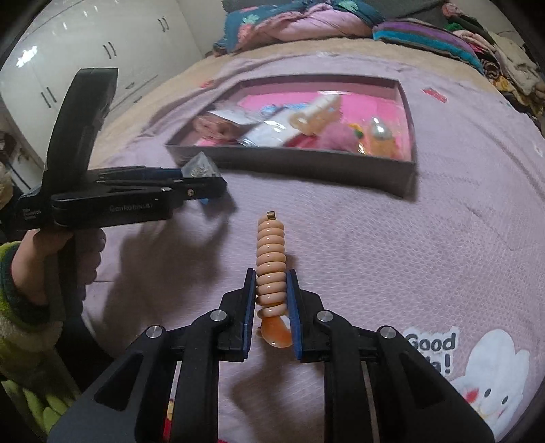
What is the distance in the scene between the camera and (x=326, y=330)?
0.228ft

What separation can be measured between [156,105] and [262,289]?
881 millimetres

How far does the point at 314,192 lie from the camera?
18.0 centimetres

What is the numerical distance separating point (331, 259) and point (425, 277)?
74mm

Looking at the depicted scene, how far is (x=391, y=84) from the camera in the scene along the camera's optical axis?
237mm

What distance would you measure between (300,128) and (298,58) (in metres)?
0.45

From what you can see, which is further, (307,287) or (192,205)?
(192,205)

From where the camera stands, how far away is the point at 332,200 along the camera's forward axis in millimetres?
172

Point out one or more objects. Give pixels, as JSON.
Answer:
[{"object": "peach spiral hair tie", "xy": [270, 262]}]

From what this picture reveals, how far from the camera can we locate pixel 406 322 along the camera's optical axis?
0.10m

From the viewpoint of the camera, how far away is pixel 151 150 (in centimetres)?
33.9

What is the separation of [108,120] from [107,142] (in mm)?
1451

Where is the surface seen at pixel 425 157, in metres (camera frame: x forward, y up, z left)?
(0.172, 0.072, -0.168)

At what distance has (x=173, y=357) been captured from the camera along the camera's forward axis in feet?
0.20

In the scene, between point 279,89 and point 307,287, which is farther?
point 279,89

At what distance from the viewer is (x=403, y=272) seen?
12.4cm

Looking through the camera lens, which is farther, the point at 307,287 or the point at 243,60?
the point at 243,60

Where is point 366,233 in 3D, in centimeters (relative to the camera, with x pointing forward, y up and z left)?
(14.8, -0.8, -7.3)
